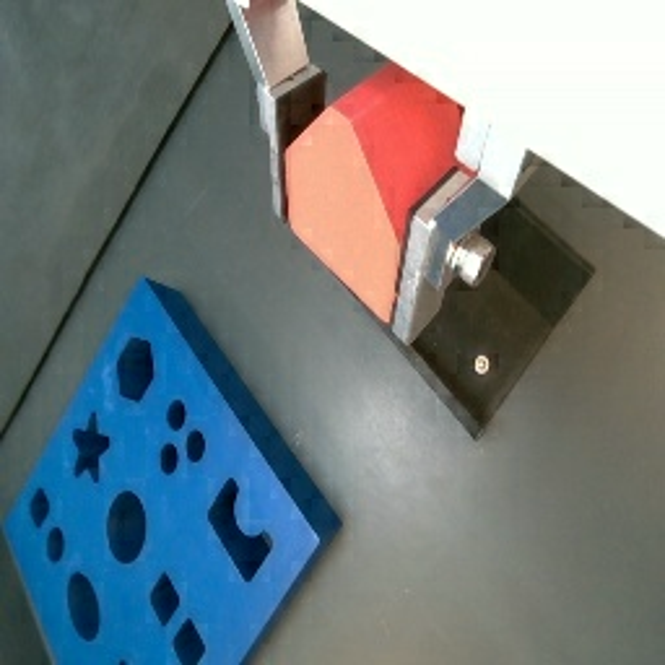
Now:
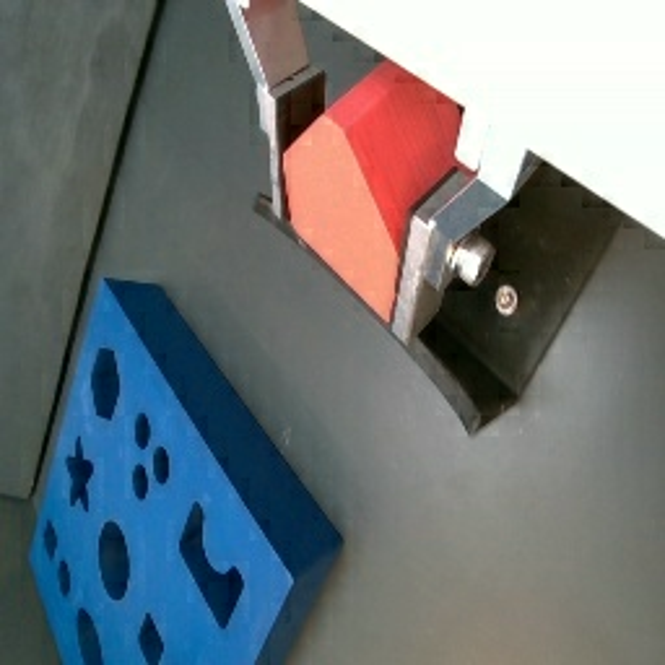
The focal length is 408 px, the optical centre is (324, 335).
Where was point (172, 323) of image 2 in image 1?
[198, 328]
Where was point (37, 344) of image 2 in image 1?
[29, 318]
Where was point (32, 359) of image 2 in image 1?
[19, 332]
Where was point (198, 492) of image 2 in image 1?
[235, 471]
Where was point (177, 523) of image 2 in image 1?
[208, 495]
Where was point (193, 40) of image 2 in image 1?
[241, 100]
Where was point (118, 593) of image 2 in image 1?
[128, 557]
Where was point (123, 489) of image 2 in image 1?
[147, 464]
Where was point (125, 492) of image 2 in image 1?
[150, 466]
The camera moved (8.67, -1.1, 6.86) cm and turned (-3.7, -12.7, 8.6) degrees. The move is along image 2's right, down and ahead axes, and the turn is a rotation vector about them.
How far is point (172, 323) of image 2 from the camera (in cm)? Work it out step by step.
Match in image 1: (198, 328)
Lens distortion: small
Without the rotation = (198, 328) rotated by (3.7, 12.7, -8.6) degrees = (290, 314)
Shift in x = 290 - 172 = 118 px
Pixels from centre = 290 - 324 = -34 px
Depth = (focal length * move right - pixels from centre * move ahead) / shift = (408 * 8.67 - (-34) * 6.86) / 118 = (3537.36 - (-233.24)) / 118 = 3770.6 / 118 = 32.0 cm
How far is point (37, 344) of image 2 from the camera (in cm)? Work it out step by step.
Match in image 1: (29, 318)
Lens distortion: small
Without the rotation = (29, 318) rotated by (3.7, 12.7, -8.6) degrees = (148, 328)
Shift in x = 148 - 37 = 111 px
Pixels from centre = 148 - 324 = -176 px
Depth = (focal length * move right - pixels from centre * move ahead) / shift = (408 * 8.67 - (-176) * 6.86) / 111 = (3537.36 - (-1207.36)) / 111 = 4744.72 / 111 = 42.7 cm
